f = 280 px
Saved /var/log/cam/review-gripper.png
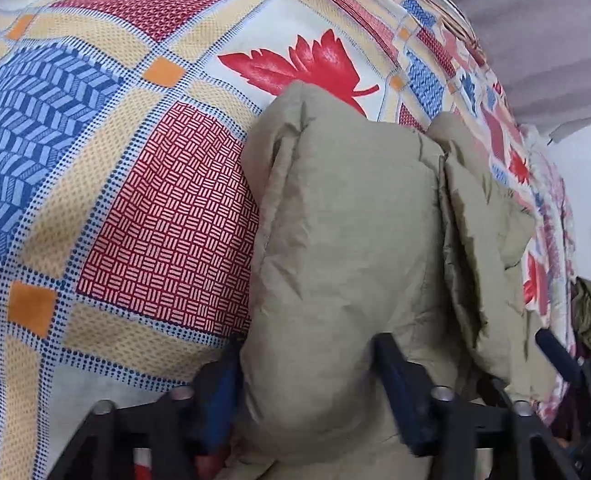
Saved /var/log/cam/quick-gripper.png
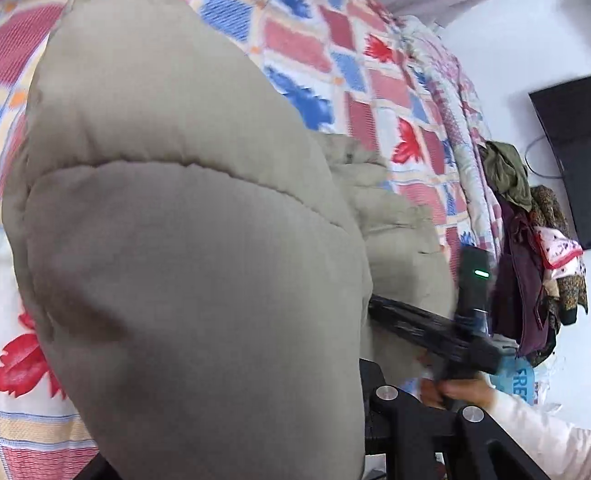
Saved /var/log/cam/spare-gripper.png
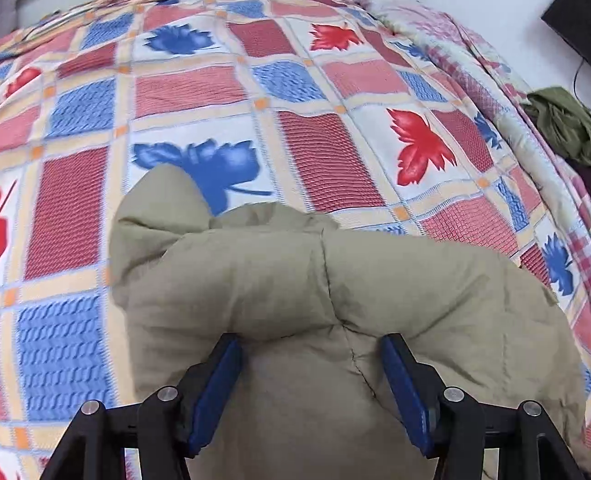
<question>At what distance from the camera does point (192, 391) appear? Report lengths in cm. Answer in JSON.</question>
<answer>{"result_cm": 7.3}</answer>
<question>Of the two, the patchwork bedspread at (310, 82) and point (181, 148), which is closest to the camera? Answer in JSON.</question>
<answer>{"result": "point (181, 148)"}</answer>
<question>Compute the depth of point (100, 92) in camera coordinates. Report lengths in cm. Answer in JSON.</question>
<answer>{"result_cm": 27.5}</answer>
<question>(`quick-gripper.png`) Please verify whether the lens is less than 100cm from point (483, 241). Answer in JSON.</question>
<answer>{"result": true}</answer>
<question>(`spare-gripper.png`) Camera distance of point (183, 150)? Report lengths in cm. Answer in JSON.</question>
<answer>{"result_cm": 27.1}</answer>
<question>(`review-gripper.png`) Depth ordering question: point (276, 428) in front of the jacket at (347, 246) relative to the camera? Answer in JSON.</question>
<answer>{"result": true}</answer>
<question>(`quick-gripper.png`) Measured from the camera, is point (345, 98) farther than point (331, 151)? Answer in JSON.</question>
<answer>{"result": true}</answer>
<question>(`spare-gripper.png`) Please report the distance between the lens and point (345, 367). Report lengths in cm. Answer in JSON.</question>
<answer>{"result_cm": 11.0}</answer>
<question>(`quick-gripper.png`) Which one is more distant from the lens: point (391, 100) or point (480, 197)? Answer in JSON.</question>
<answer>{"result": "point (480, 197)"}</answer>
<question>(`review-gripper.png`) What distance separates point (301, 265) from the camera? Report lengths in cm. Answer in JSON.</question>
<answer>{"result_cm": 9.3}</answer>
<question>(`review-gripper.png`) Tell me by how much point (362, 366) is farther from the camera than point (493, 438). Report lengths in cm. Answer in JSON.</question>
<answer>{"result_cm": 4.6}</answer>
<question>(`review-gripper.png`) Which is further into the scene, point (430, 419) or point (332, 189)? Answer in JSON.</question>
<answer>{"result": "point (332, 189)"}</answer>
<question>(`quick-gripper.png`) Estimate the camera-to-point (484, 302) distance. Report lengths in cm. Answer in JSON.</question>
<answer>{"result_cm": 20.1}</answer>
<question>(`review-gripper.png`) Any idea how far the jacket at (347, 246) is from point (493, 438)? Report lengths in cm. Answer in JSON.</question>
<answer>{"result_cm": 8.5}</answer>
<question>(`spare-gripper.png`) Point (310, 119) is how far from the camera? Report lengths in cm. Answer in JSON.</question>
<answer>{"result_cm": 33.8}</answer>
